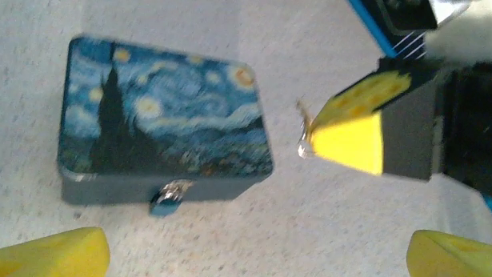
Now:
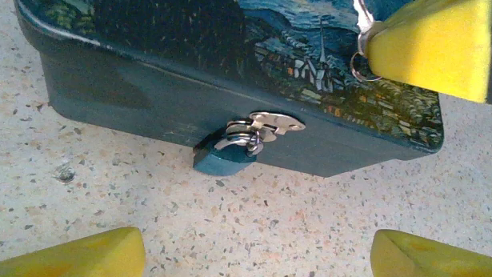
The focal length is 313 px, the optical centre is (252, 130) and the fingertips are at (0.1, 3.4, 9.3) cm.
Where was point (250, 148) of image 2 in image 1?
[174, 198]
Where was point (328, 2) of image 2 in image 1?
[197, 117]
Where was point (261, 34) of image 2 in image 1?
[164, 147]
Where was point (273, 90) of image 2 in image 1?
[173, 172]
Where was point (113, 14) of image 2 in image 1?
[98, 161]
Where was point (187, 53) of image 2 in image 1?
[131, 167]
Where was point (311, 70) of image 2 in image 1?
[192, 155]
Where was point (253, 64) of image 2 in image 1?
[162, 162]
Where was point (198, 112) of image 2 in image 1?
[143, 189]
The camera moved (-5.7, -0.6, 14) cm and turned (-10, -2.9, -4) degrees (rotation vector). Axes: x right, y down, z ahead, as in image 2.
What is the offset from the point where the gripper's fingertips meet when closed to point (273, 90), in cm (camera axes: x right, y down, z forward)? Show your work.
Match in image 1: (173, 172)
Lens distortion: small
Without the rotation = (173, 172) rotated by (10, 2.9, 4) degrees = (189, 112)
Shift in x = 189 - 273 = -84 px
Pixels from centre = 189 - 252 = -63 px
Depth = (focal length * move right - pixels from centre * move ahead) / shift = (313 * (-5.7) - (-63) * 14) / (-84) = (-1784.1 - (-882)) / (-84) = -902.1 / (-84) = 10.7 cm
Right of the camera = (x - centre x) * depth / focal length = (273 - 252) * 10.7 / 313 = 0.7 cm
Down from the camera = (y - centre y) * depth / focal length = (90 - 130) * 10.7 / 313 = -1.4 cm
From the fingertips = (right, down, depth) - fingertips = (0.7, -1.4, 10.7) - (0.1, 3.4, 9.3) = (0.6, -4.8, 1.4) cm
If I closed now, would that point be between the fingertips? no
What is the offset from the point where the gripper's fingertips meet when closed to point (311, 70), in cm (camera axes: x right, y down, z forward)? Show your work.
Match in image 1: (192, 155)
Lens distortion: small
Without the rotation = (192, 155) rotated by (10, 2.9, 4) degrees = (209, 97)
Shift in x = 209 - 311 = -102 px
Pixels from centre = 209 - 252 = -43 px
Depth = (focal length * move right - pixels from centre * move ahead) / shift = (313 * (-5.7) - (-43) * 14) / (-102) = (-1784.1 - (-602)) / (-102) = -1182.1 / (-102) = 11.6 cm
Right of the camera = (x - centre x) * depth / focal length = (311 - 252) * 11.6 / 313 = 2.2 cm
Down from the camera = (y - centre y) * depth / focal length = (70 - 130) * 11.6 / 313 = -2.2 cm
From the fingertips = (right, down, depth) - fingertips = (2.2, -2.2, 11.6) - (0.1, 3.4, 9.3) = (2.1, -5.6, 2.3) cm
If I closed now, would that point be between the fingertips? no
